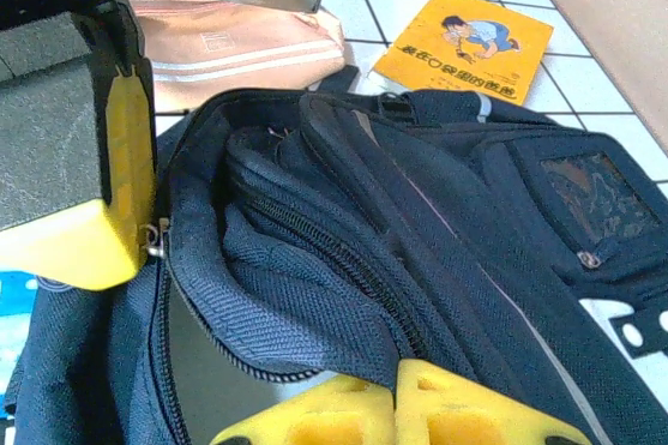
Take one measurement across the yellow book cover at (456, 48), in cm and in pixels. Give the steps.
True size ≈ 14.4 cm
Edge pixels: (406, 29), (533, 77)
Apparent size = sqrt((533 - 406)^2 + (77 - 29)^2) = 136 px
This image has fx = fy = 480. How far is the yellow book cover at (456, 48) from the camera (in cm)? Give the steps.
Distance from the camera = focal length * true size / apparent size = 480 * 14.4 / 136 = 50.8 cm
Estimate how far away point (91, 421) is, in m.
0.141
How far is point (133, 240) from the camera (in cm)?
13.8
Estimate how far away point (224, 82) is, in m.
0.368
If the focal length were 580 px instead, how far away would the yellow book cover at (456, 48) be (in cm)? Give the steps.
Distance from the camera = focal length * true size / apparent size = 580 * 14.4 / 136 = 61.4 cm
